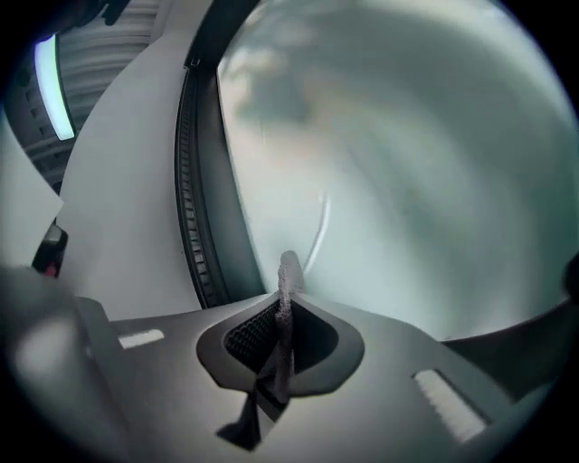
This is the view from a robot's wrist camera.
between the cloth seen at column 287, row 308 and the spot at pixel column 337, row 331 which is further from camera cloth seen at column 287, row 308
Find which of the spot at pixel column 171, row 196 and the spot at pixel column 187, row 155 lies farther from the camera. spot at pixel column 171, row 196
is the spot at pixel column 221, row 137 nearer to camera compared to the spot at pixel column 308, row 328 No.
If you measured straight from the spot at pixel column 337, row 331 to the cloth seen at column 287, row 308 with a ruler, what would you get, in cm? 4.6
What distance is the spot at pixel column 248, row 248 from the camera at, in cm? 20.7
